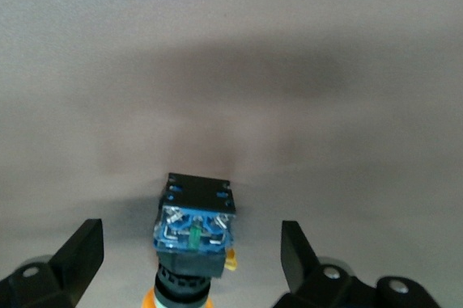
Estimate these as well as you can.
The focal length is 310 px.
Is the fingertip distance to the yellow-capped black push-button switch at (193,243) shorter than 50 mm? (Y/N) Y.
